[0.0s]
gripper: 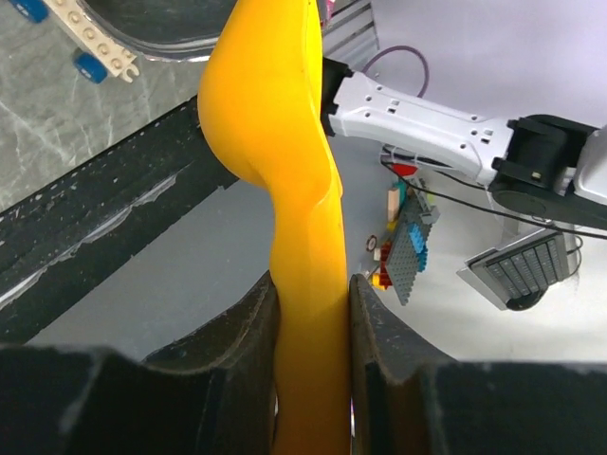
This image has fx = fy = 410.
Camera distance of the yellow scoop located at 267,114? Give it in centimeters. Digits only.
12.3
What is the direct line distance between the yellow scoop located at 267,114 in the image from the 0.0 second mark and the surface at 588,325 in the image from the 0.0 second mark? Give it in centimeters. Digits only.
119.9
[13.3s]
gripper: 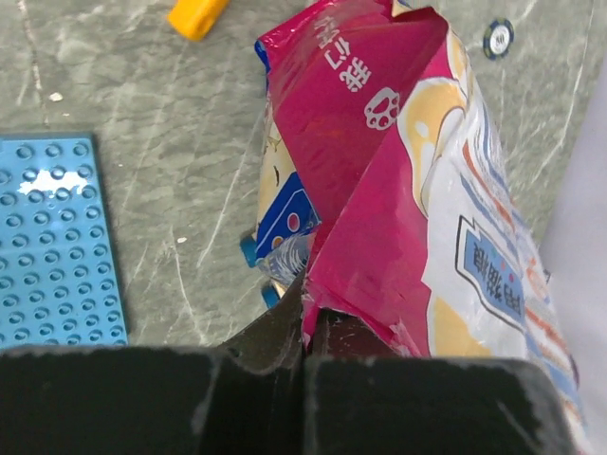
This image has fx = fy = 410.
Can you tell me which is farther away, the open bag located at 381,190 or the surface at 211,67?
surface at 211,67
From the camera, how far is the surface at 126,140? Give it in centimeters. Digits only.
32.4
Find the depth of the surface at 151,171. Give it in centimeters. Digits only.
34.0
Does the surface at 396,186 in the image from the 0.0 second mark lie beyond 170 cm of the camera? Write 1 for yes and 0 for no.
0
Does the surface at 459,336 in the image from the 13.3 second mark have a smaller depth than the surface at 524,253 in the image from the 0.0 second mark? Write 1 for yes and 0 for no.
1
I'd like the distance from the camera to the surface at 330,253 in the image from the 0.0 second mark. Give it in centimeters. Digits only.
12.0
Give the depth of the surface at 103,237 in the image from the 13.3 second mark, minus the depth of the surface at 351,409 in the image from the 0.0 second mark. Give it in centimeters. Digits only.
21.7
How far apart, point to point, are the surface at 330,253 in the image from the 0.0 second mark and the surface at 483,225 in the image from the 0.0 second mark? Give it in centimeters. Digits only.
91.7
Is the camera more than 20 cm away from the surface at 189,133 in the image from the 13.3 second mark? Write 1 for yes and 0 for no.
1
